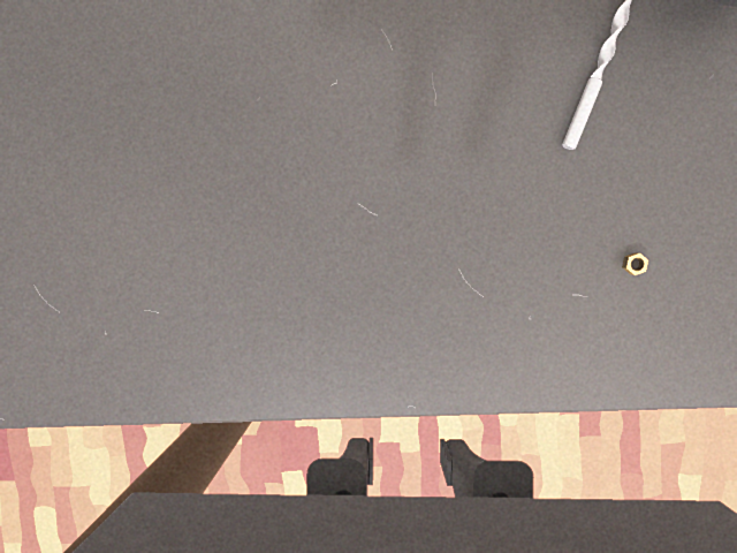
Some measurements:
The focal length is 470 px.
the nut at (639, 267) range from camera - 239 mm
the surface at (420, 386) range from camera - 250 mm
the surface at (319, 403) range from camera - 252 mm
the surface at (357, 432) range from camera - 1036 mm
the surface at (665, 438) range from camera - 1018 mm
